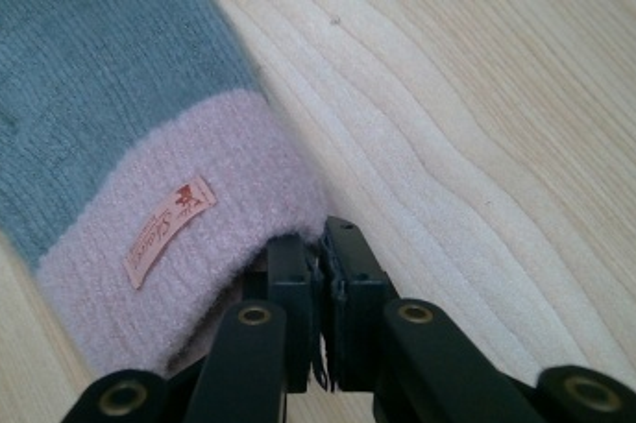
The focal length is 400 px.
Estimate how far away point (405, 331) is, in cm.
6.7
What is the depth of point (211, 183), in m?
0.11
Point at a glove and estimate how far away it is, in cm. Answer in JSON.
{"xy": [113, 111], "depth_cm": 13.9}
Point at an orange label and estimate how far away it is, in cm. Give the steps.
Location: (193, 198)
Opposite edges: (128, 269), (204, 184)
Size in the image = sqrt((204 - 128)**2 + (269 - 184)**2) = 114 px
True size ~ 3.1 cm
Depth = focal length * true size / size in the image = 400 * 3.1 / 114 = 10.9 cm
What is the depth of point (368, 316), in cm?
7.8
